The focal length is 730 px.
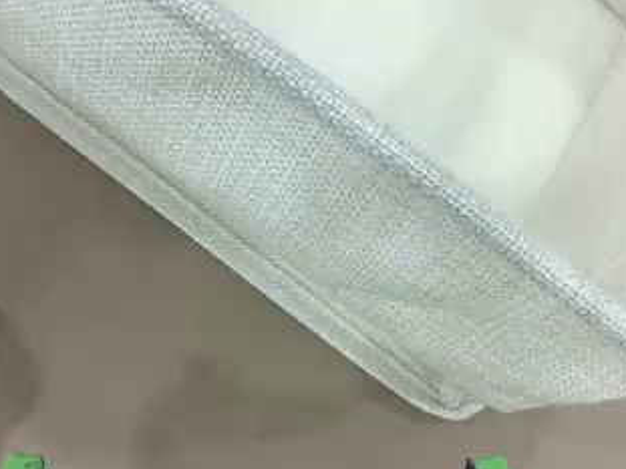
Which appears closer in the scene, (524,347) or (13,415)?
(524,347)

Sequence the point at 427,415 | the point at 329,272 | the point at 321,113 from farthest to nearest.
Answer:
the point at 427,415 → the point at 329,272 → the point at 321,113

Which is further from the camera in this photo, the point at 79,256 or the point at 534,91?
the point at 534,91

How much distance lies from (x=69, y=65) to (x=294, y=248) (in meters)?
0.07

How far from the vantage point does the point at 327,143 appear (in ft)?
0.47

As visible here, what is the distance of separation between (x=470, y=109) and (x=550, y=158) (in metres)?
0.04

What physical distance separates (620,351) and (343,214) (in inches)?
2.58

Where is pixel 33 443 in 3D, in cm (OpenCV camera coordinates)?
(-9.3, 6.9, 22.4)

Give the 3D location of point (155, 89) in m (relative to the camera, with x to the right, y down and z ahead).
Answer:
(-0.035, -0.033, 0.160)

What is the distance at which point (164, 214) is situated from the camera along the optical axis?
245 mm

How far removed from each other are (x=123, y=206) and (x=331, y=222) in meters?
0.11

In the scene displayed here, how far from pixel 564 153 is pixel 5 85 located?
0.22 metres

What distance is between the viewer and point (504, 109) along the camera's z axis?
0.28m

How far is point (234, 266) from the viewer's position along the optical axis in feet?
0.81

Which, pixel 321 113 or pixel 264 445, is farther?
pixel 264 445

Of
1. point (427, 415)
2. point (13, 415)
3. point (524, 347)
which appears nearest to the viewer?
point (524, 347)

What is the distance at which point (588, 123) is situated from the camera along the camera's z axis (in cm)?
28.5

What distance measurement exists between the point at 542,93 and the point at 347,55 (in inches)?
3.34

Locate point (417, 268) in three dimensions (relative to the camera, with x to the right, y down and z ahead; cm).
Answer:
(2.3, 0.7, 15.9)

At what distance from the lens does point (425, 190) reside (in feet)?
0.44

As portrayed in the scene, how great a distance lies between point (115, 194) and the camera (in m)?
0.24

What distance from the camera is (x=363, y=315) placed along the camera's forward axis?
21.4 cm

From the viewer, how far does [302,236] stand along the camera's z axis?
18.1 cm
